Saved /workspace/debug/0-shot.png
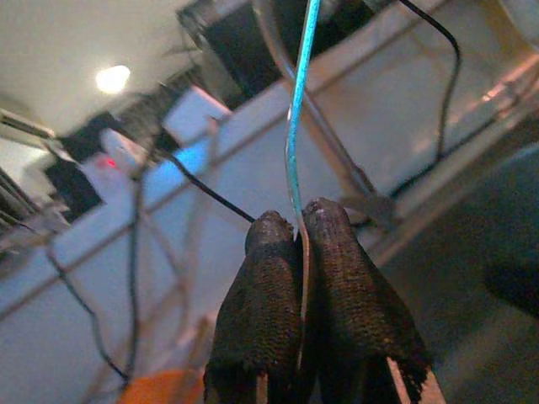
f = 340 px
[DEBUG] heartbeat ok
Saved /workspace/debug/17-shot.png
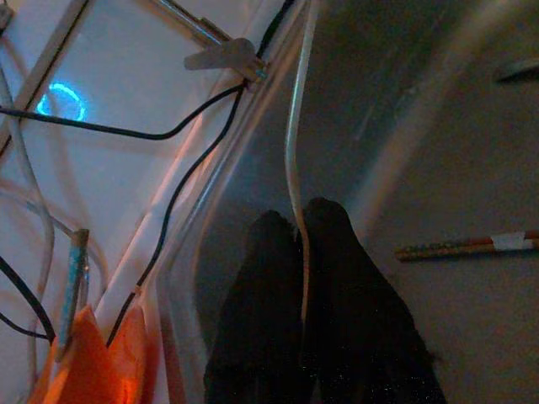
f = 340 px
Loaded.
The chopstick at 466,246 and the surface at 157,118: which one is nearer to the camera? The chopstick at 466,246
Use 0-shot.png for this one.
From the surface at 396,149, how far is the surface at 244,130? Approximately 0.236 m
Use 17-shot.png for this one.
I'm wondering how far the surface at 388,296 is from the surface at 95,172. Approximately 0.399 m
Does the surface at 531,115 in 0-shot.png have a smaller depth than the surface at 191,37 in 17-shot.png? No
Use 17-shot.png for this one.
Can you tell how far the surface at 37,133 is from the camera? Approximately 0.365 m
